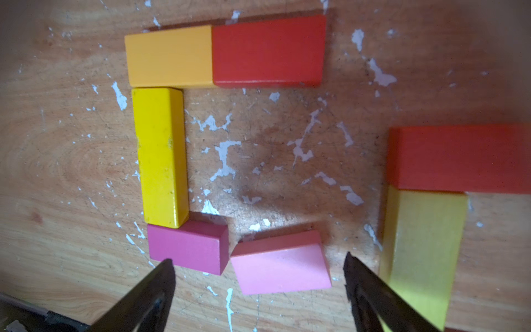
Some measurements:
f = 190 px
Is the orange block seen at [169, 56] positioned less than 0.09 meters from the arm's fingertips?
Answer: No.
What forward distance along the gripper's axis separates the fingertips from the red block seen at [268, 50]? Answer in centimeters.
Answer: 4.9 centimeters.
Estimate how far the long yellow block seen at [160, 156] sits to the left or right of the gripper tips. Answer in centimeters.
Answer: 6.9 centimeters left.
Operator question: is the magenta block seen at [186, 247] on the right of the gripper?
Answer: No.
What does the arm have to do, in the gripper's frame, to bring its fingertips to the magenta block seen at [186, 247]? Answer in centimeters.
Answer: 5.4 centimeters left, 2.3 centimeters down and 3.1 centimeters forward.
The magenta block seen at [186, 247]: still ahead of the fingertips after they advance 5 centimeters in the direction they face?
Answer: No.
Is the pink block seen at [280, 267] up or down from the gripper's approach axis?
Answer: Down.
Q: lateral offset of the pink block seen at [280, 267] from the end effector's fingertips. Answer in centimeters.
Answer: 1.2 centimeters right.
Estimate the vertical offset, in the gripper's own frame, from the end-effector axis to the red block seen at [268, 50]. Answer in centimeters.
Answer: 9.3 centimeters up.
